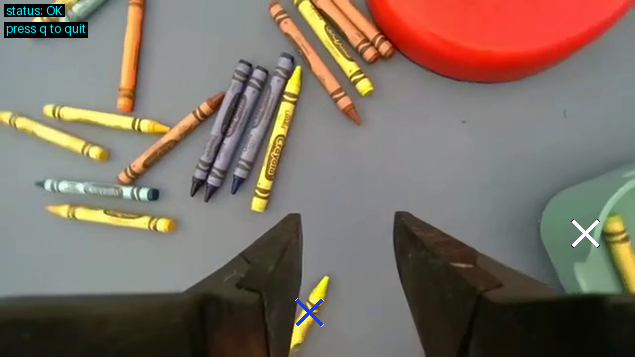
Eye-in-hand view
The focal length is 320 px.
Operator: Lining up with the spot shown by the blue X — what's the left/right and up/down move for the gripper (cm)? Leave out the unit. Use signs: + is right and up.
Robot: [-1.5, -8.8]
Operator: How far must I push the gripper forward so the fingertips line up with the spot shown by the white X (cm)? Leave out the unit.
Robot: 1.8
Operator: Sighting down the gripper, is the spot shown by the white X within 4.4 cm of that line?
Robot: nope
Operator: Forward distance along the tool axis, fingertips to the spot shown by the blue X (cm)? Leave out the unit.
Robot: 5.9
